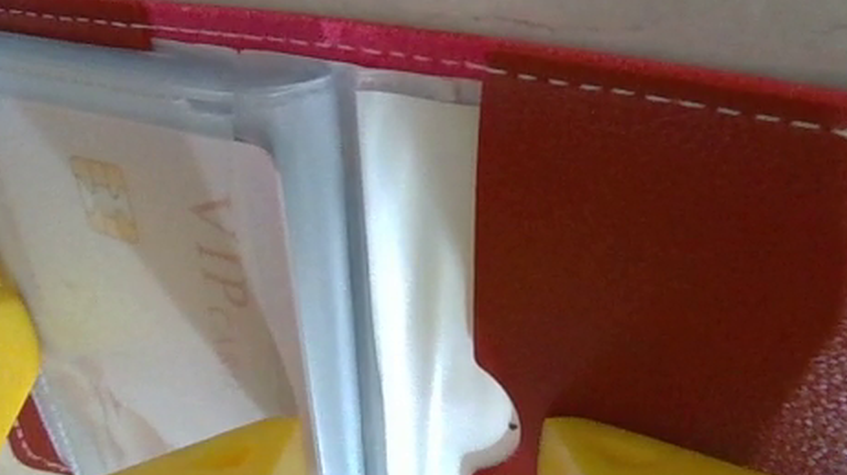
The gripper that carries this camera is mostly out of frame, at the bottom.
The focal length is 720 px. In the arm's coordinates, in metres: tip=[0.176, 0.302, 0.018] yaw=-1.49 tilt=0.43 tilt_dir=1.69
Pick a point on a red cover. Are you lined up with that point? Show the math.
Red cover: at (743, 270)
Where the gripper would land: (436, 429)
Error right in the picture ≈ 0.032 m
Error up in the picture ≈ 0.034 m
Picture right, in the arm's axes = (cos(yaw), sin(yaw)) = (cos(-1.49), sin(-1.49)) = (0.081, -0.997)
Picture up, in the arm's axes = (-sin(yaw), cos(yaw)) = (0.997, 0.081)
Move = error right · picture right + error up · picture up = 0.032 · (0.081, -0.997) + 0.034 · (0.997, 0.081) = (0.036, -0.029) m
New position = tip + move = (0.176, 0.302) + (0.036, -0.029) = (0.212, 0.273) m
Length of the move = √(0.036² + (-0.029)²) = 0.046 m
Lined up (within 0.02 m)? 0.046 ≥ 0.02, so no
